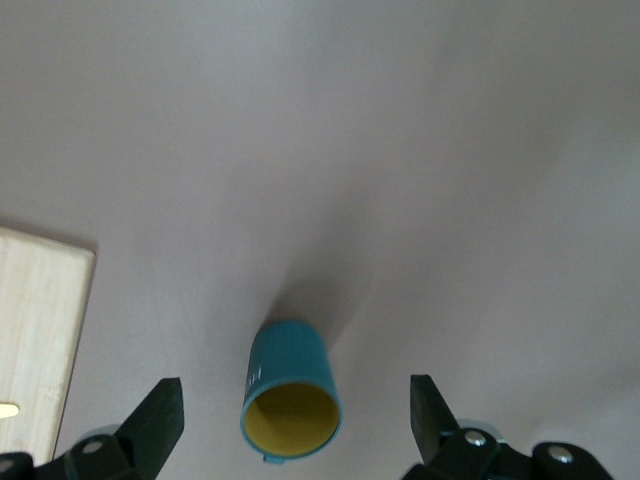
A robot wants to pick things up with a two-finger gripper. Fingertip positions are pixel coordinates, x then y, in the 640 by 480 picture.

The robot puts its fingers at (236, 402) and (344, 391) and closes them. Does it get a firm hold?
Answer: Yes

